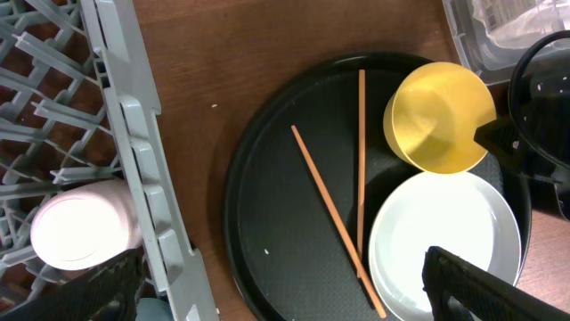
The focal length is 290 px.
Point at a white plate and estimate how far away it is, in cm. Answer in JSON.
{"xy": [446, 210], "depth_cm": 34.9}
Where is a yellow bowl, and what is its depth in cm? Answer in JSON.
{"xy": [440, 106], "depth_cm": 34.9}
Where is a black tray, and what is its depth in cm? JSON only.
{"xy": [289, 262], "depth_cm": 32.7}
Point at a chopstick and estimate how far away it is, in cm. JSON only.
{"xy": [372, 294], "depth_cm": 32.6}
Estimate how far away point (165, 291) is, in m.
0.219
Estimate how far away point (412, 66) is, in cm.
34.1
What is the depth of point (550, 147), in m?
0.207
